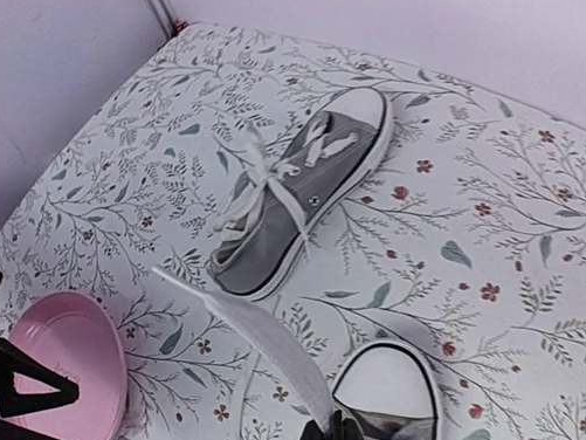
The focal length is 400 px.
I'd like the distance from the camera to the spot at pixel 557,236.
0.306 m
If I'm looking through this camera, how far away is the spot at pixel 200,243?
0.398 m
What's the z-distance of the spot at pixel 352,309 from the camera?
0.326 m
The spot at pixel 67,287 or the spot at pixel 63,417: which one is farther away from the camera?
the spot at pixel 67,287
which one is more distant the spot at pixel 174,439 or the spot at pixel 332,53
the spot at pixel 332,53
